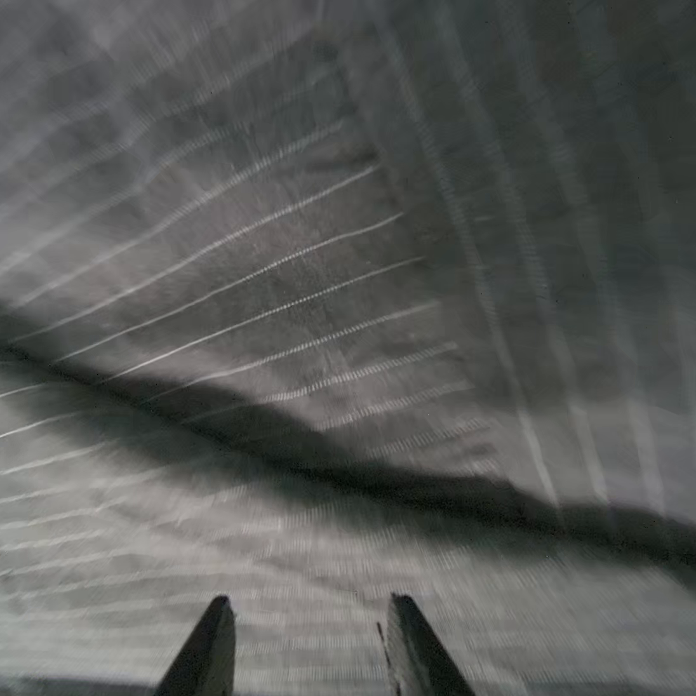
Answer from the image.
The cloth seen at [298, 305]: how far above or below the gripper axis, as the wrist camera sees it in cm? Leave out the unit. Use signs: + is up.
4.9
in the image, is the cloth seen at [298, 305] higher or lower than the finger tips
higher
